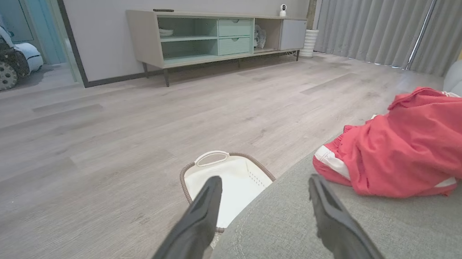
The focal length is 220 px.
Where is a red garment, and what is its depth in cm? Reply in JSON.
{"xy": [425, 145], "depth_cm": 25.1}
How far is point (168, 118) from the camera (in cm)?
128.5
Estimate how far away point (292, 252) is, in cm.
22.9
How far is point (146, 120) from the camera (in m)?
1.236
